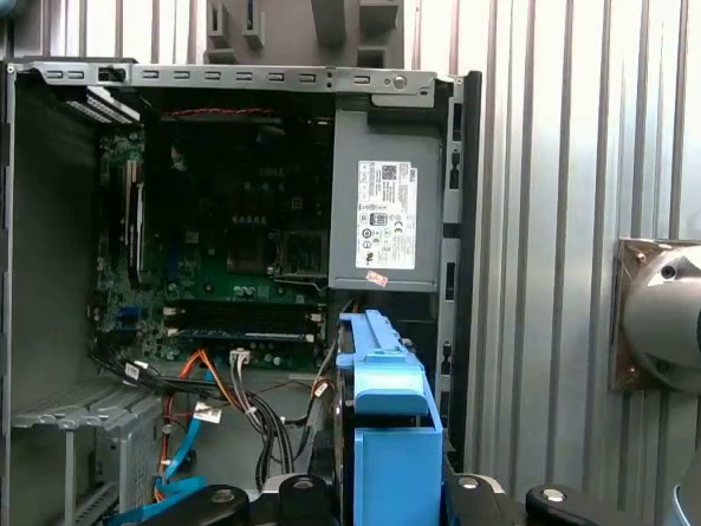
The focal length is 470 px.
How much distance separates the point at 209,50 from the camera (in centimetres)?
45.7

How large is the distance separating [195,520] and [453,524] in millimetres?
55

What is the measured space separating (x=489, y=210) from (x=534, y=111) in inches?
4.54

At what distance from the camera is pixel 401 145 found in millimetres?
341

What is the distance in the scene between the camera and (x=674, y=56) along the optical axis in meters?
0.497

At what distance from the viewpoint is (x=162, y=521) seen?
0.314ft

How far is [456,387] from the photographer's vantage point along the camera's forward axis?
1.085 ft

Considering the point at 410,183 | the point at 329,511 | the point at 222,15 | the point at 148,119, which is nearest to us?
the point at 329,511

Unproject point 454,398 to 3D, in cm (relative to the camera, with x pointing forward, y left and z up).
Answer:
(33.1, -7.4, -9.6)

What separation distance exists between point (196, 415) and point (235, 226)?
0.620 feet

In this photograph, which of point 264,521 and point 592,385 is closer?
point 264,521

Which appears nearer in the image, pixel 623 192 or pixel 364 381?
pixel 364 381

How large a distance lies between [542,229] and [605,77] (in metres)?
0.175

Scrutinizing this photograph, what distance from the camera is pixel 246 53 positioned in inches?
19.51

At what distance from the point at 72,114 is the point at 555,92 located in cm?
48.3

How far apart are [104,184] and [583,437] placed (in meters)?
0.576

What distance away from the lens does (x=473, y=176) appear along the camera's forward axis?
0.328 metres

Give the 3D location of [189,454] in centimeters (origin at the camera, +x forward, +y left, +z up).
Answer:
(46.5, 16.2, -19.3)

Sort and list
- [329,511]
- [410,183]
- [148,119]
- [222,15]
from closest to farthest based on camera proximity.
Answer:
[329,511] < [410,183] < [148,119] < [222,15]

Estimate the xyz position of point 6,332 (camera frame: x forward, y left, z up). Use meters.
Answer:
(0.335, 0.250, -0.051)

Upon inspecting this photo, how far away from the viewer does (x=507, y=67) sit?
500 mm

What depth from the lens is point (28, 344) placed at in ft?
1.274

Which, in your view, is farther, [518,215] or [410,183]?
[518,215]
